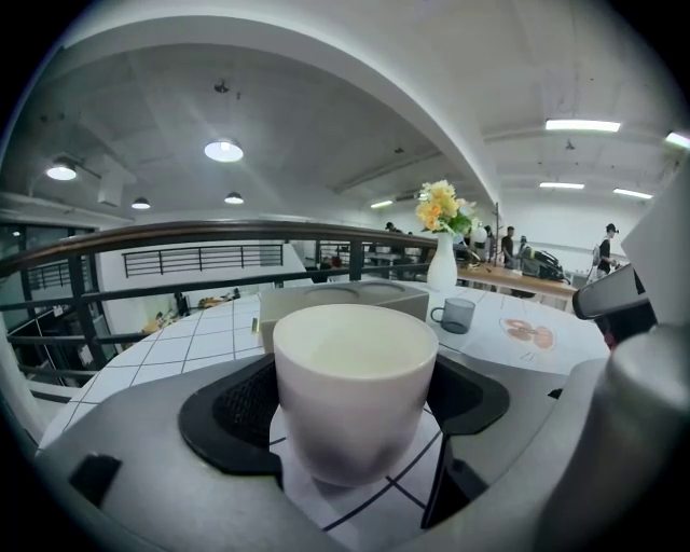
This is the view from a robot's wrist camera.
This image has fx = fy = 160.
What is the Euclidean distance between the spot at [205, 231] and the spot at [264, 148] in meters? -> approx. 4.09 m
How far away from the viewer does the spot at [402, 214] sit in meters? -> approx. 5.61 m
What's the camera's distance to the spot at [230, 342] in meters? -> approx. 0.19 m
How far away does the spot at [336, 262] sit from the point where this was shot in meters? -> approx. 5.47 m
